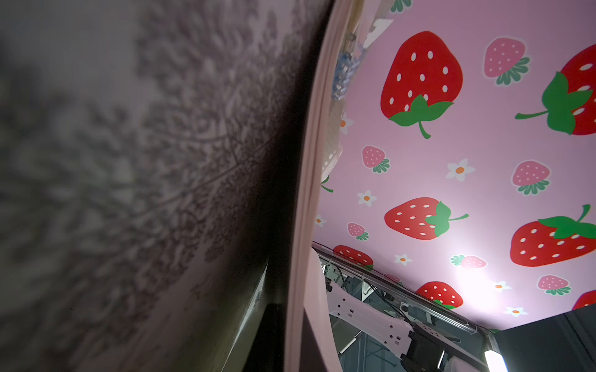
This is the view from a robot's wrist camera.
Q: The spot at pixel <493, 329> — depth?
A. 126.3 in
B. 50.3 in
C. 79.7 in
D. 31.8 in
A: D. 31.8 in
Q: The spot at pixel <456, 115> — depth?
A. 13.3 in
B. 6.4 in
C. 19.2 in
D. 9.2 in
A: C. 19.2 in
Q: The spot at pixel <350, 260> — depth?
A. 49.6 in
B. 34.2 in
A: B. 34.2 in
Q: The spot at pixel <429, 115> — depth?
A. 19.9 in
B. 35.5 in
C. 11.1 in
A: A. 19.9 in
